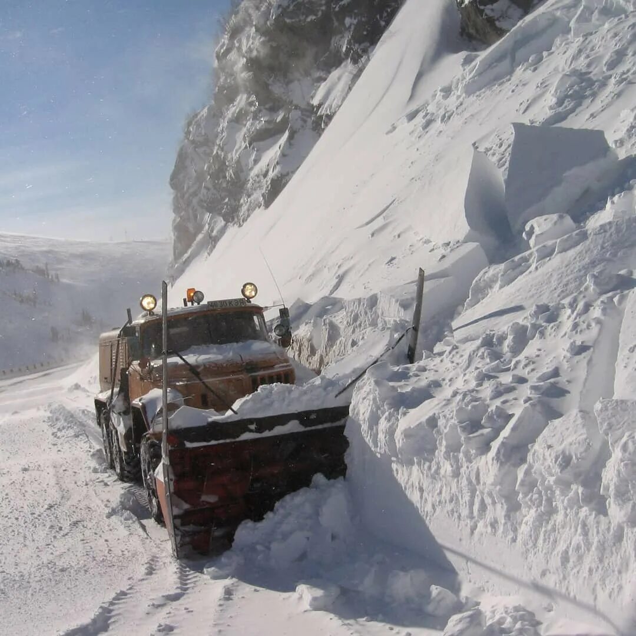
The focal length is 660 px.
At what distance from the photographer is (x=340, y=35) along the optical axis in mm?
30484

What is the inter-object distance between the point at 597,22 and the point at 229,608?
39.7 feet

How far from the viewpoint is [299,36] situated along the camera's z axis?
33.3m

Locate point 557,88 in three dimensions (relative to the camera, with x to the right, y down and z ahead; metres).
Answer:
(3.79, -3.63, 10.44)

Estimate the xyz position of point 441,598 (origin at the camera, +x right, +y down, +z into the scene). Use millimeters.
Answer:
(737, 1673, 3936)

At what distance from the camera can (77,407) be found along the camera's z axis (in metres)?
17.1

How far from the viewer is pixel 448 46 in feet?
67.2

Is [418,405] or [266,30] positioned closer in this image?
[418,405]

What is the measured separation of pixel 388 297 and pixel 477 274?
4.56 feet

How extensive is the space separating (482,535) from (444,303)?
4.20m

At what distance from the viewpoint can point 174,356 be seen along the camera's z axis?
7.13 metres

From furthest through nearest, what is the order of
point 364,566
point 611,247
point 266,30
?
1. point 266,30
2. point 611,247
3. point 364,566

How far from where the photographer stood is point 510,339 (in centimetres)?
530

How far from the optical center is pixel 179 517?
5.25 metres

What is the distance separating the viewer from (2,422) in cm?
1567

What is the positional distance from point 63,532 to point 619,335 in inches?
201

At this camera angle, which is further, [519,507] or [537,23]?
[537,23]

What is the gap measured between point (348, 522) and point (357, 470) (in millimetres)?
431

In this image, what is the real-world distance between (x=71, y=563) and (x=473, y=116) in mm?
10832

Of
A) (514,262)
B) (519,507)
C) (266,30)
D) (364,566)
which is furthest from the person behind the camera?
(266,30)

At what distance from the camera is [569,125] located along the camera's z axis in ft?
31.0

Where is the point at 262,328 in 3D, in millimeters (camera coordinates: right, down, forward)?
(-662, 131, 7926)

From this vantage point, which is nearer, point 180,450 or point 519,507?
point 519,507
